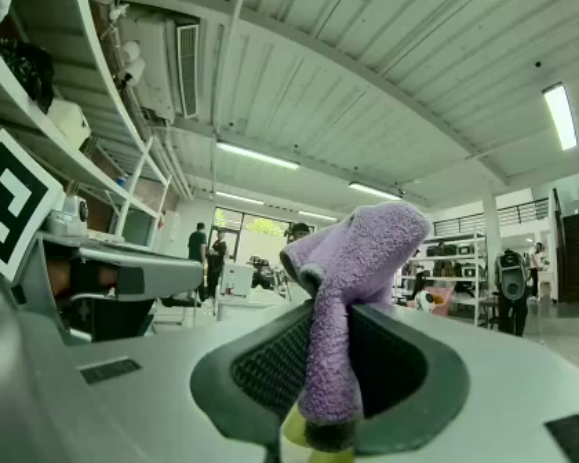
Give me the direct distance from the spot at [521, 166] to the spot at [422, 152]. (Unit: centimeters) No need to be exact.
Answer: 208 cm
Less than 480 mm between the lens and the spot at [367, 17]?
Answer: No
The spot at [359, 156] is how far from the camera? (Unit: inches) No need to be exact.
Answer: 129 in
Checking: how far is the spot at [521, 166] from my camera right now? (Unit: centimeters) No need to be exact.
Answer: 215 cm
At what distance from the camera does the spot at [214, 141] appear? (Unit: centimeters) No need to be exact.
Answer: 308 cm
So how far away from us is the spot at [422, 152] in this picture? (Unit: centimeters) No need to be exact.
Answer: 270 cm
